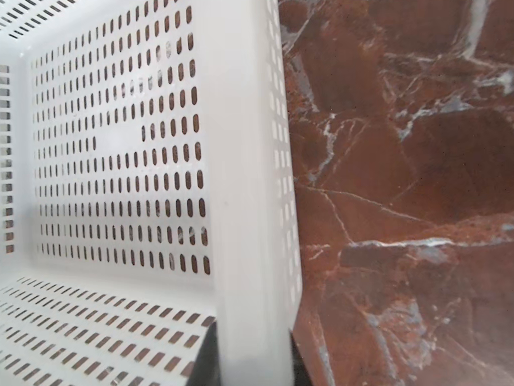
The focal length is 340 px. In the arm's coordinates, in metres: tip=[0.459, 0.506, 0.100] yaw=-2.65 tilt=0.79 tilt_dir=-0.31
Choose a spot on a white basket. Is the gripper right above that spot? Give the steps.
White basket: at (234, 49)
Spot straight below the gripper: (341, 266)
Gap right in the picture ≈ 0.016 m, after correcting for the viewing angle (in raw pixels, the point is left of the landing spot)
Gap up in the picture ≈ 0.068 m
Picture right, in the arm's axes = (cos(yaw), sin(yaw)) = (cos(-2.65), sin(-2.65)) = (-0.882, -0.472)
Picture up, in the arm's axes = (-sin(yaw), cos(yaw)) = (0.472, -0.882)
Move = gap right · picture right + gap up · picture up = 0.016 · (-0.882, -0.472) + 0.068 · (0.472, -0.882) = (0.018, -0.068) m
New position = tip + move = (0.459, 0.506) + (0.018, -0.068) = (0.477, 0.438) m
Length of the move = √(0.018² + (-0.068)²) = 0.070 m
Lined up (within 0.02 m)? 0.070 ≥ 0.02, so no
